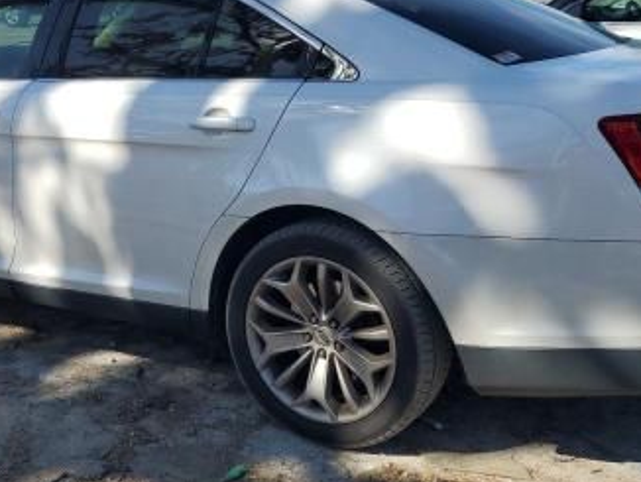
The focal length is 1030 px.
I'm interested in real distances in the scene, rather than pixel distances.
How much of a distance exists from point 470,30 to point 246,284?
109 centimetres

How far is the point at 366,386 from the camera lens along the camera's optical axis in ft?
10.7

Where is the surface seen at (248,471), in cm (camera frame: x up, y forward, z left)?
(-72, 328, 23)

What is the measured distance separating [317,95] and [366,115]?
196 millimetres

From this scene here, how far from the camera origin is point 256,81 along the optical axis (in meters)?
3.36

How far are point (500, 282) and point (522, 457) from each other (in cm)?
74

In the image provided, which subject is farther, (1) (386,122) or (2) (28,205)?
(2) (28,205)

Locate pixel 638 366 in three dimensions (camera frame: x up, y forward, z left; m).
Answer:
(-0.34, 2.93, -0.87)

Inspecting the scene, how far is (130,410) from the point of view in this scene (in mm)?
3681

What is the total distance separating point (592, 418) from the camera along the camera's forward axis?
365cm

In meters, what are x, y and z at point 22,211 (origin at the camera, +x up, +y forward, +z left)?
(0.11, 3.86, 1.13)

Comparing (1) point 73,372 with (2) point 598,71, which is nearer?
(2) point 598,71

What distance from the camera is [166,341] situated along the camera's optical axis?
14.1 feet

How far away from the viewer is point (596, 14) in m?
6.21

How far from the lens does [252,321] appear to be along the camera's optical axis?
11.2 ft

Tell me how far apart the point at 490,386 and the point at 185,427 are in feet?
3.58

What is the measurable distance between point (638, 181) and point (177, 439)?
5.56ft

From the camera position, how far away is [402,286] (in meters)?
3.06

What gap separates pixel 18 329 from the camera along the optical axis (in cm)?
440

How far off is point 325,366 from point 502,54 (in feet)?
3.70

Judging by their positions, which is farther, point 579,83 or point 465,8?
point 465,8
